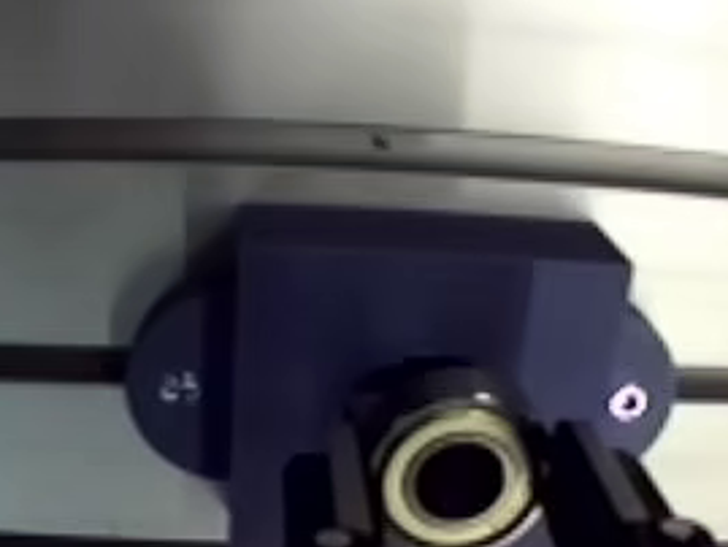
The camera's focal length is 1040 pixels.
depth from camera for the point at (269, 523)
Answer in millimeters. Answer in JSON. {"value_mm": 203}
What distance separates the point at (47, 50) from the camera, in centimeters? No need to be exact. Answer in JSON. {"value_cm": 19}
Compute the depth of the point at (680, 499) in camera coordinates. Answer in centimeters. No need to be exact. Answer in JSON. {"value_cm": 24}
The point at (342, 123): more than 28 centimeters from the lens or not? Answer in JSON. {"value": false}
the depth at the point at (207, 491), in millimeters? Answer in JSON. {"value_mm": 232}
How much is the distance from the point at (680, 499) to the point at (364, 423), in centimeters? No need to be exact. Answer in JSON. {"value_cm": 10}
